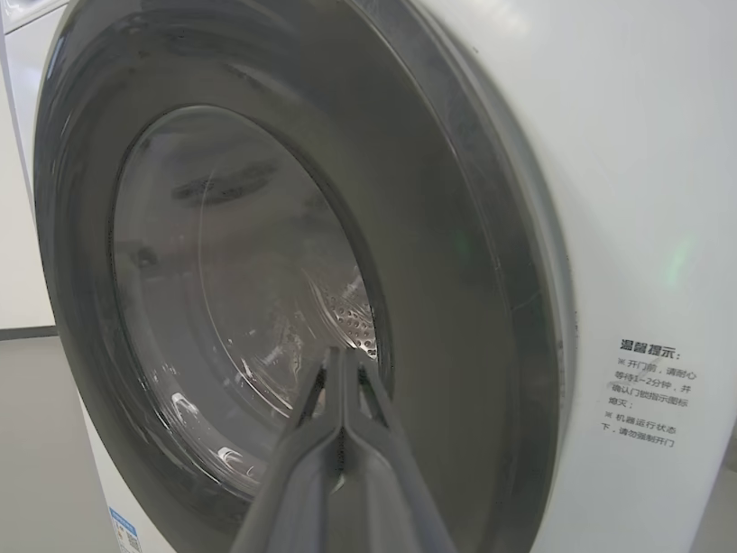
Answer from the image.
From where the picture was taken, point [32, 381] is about 1.086 m away.
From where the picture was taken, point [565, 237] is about 0.178 m away.
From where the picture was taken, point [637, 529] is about 0.187 m away.
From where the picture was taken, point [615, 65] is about 0.157 m away.
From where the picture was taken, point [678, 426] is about 0.172 m away.
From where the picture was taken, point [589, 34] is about 0.159 m away.
